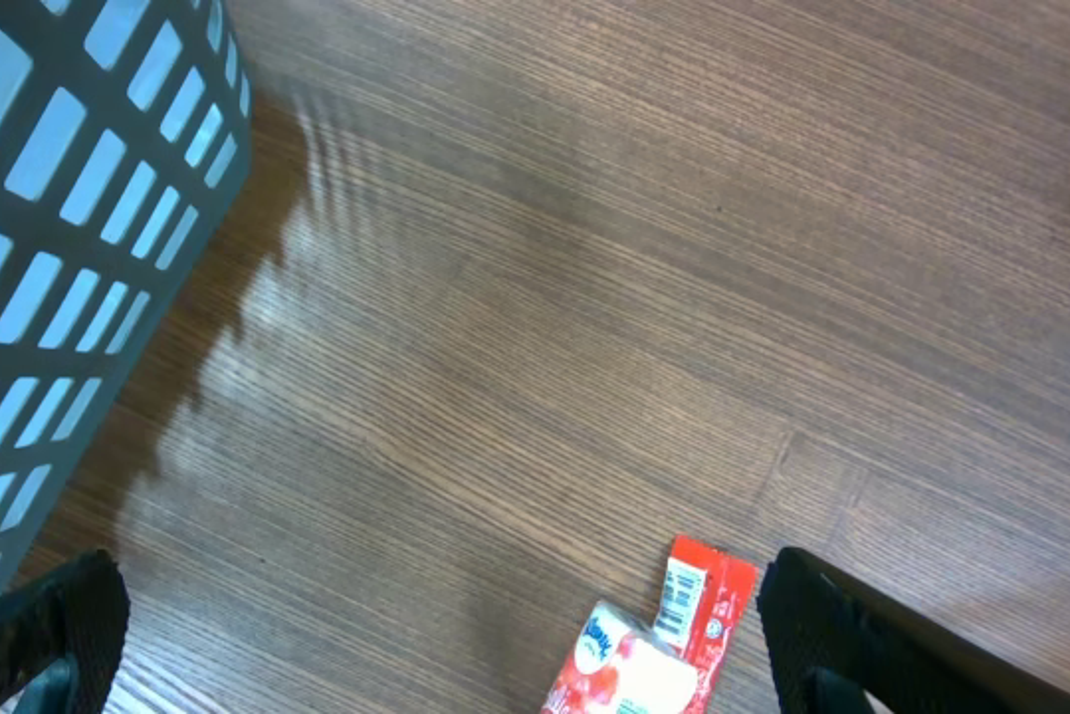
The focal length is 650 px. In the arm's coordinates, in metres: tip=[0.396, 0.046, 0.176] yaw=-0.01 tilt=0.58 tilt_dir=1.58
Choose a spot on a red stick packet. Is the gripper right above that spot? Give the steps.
Red stick packet: pixel (708, 588)
Going straight down, the gripper lands at: (448, 490)
Error right in the image ~ 0.109 m
Error up in the image ~ -0.039 m
Image right, in the arm's axes = (cos(yaw), sin(yaw)) = (cos(-0.01), sin(-0.01)) = (1.000, -0.010)
Image up, in the arm's axes = (-sin(yaw), cos(yaw)) = (0.010, 1.000)
Move = error right * image right + error up * image up = 0.109 * (1.000, -0.010) + (-0.039) * (0.010, 1.000) = (0.109, -0.040) m
Target = tip + move = (0.396, 0.046) + (0.109, -0.040) = (0.505, 0.006) m
Length of the move = sqrt(0.109**2 + (-0.040)**2) = 0.116 m
Lined up (within 0.02 m)? 0.116 >= 0.02, so no
